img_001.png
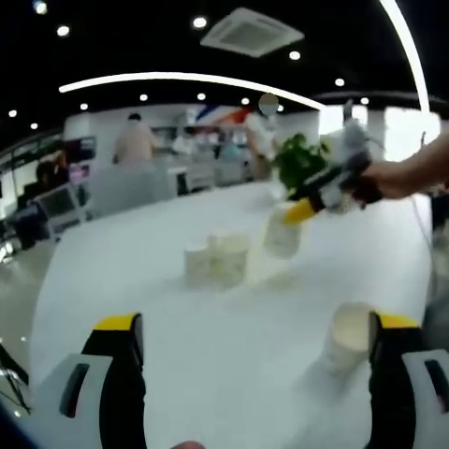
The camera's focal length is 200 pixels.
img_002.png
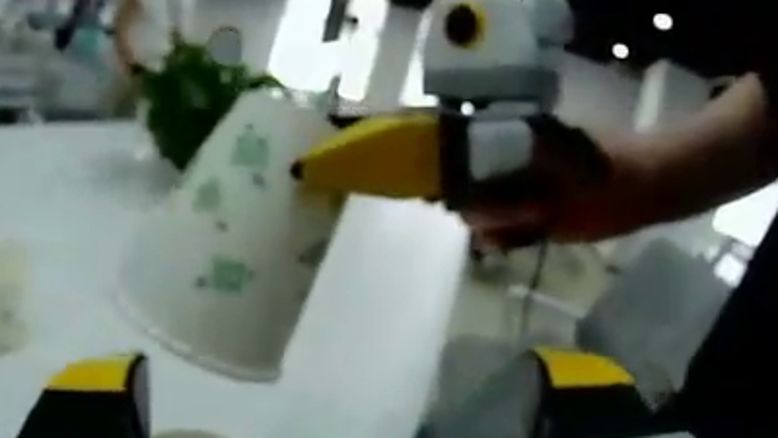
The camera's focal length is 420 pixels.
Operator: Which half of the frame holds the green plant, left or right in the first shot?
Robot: Right.
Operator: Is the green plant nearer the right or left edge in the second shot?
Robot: Left.
